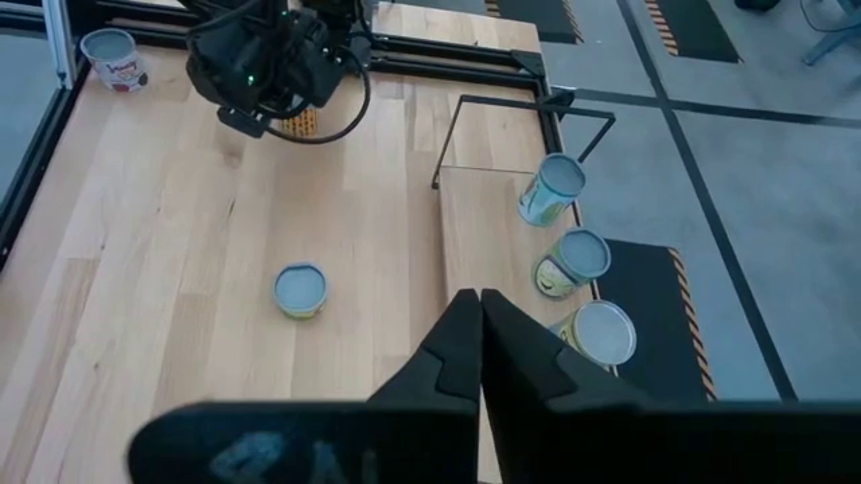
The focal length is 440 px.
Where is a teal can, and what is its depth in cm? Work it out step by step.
Location: (557, 183)
Opposite edges: (532, 223), (572, 159)
Apparent size = √((572 - 532)² + (223 - 159)²) = 75 px
Actual size ≈ 10.0 cm
Distance = focal length × actual size / apparent size = 440 × 10.0 / 75 = 58.7 cm
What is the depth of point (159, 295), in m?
0.517
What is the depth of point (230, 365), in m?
0.497
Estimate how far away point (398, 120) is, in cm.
71.4
